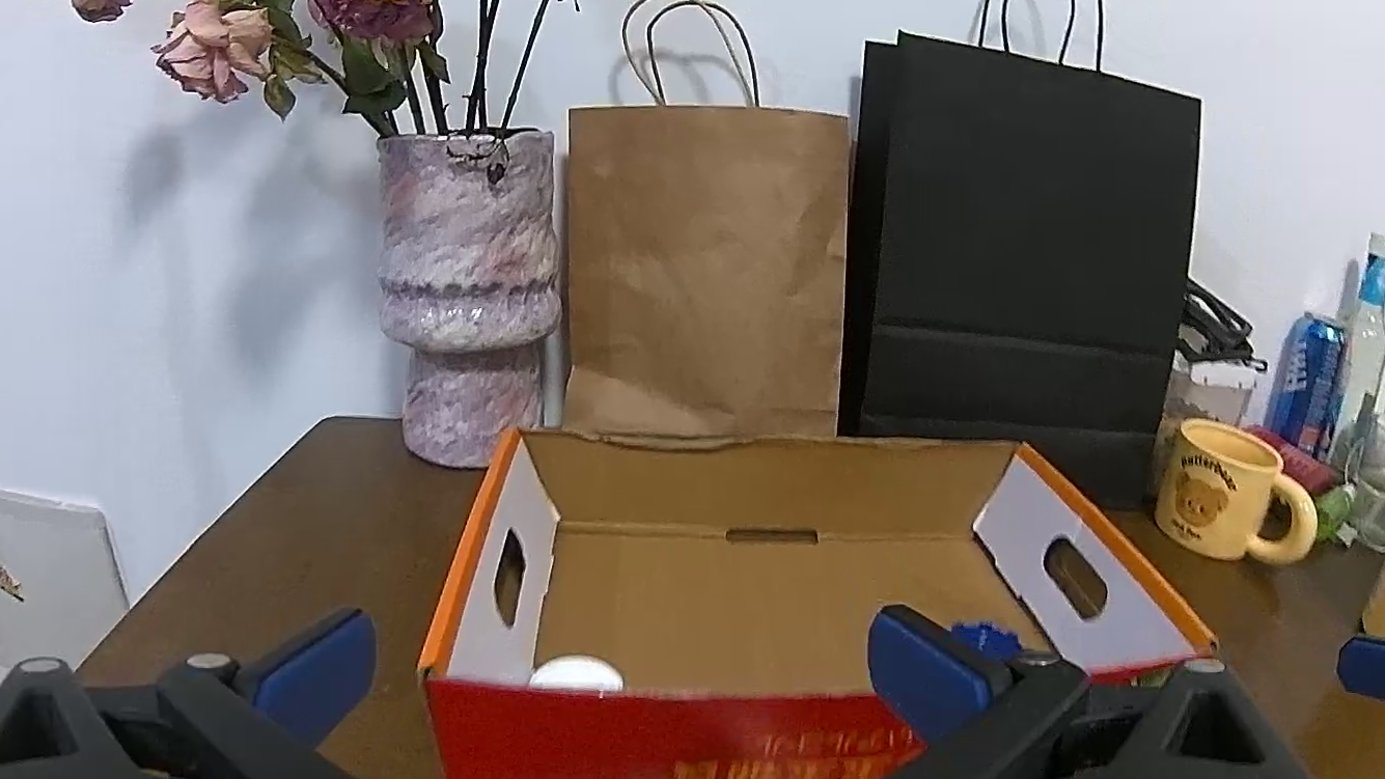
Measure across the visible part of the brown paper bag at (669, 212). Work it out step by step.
Real size ≈ 20.4 cm
Opposite edges: (568, 208), (845, 219)
Apparent size = √((845 - 568)² + (219 - 208)²) = 277 px
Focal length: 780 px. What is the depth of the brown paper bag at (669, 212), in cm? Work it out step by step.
Depth = focal length × real size / apparent size = 780 × 20.4 / 277 = 57.4 cm
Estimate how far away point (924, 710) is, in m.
0.112
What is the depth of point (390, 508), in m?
0.502
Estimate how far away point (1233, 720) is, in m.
0.069
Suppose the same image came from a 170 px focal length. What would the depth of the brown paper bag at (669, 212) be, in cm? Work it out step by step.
Depth = focal length × real size / apparent size = 170 × 20.4 / 277 = 12.5 cm
